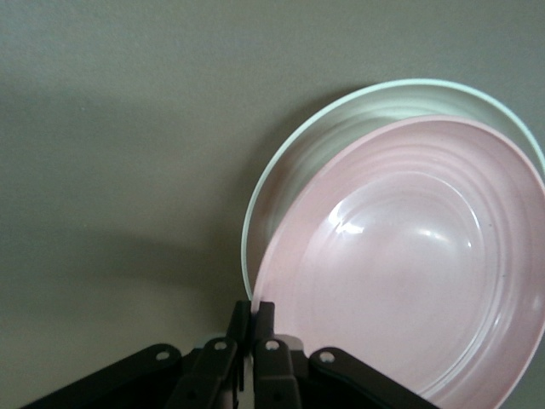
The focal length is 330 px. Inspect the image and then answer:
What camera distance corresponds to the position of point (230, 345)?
0.393 ft

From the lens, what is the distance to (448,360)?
0.617 feet

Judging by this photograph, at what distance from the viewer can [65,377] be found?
22.5 cm

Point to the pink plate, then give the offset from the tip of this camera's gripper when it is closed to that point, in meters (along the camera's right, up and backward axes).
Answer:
(409, 256), offset (0.082, 0.037, -0.012)

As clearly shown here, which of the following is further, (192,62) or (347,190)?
(192,62)

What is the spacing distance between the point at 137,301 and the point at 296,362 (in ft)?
0.456

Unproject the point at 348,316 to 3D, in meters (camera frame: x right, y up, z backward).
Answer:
(0.040, -0.059, -0.179)

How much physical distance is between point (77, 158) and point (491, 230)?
23.2cm

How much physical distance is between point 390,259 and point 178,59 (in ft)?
0.519

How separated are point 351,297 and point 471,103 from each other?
0.433ft

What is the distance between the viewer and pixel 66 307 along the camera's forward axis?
0.211 meters

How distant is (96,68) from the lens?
0.177 m

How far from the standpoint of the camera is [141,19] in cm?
17.3

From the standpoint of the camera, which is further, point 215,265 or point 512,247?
point 215,265

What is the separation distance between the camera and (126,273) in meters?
0.210

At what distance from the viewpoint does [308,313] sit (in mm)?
174

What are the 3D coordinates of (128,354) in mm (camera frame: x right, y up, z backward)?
(-101, -100, -224)
